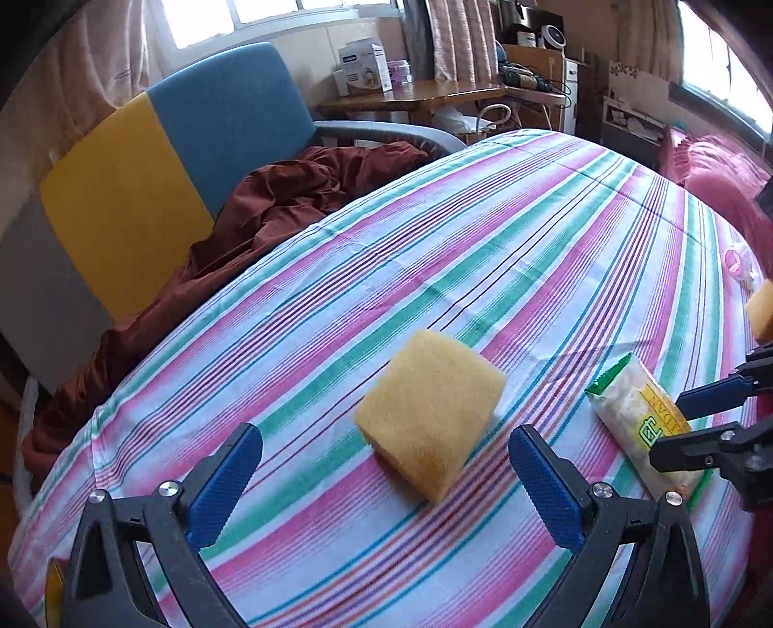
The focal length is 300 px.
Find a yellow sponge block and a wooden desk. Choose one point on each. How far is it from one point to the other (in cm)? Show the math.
Yellow sponge block: at (429, 418), depth ≈ 12.8 cm
Wooden desk: at (435, 94), depth ≈ 65.0 cm
Gap across the image ≈ 76.7 cm
Depth gap = 65.0 - 12.8 = 52.2 cm
Total distance = √(gap across the image² + depth gap²) = √(76.7² + 52.2²) = 92.8 cm
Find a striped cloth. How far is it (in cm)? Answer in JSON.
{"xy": [483, 251], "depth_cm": 23.5}
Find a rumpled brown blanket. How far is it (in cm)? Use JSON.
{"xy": [271, 207], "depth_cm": 39.2}
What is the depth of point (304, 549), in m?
0.12
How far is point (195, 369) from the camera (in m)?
0.21
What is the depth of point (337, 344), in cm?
20.3
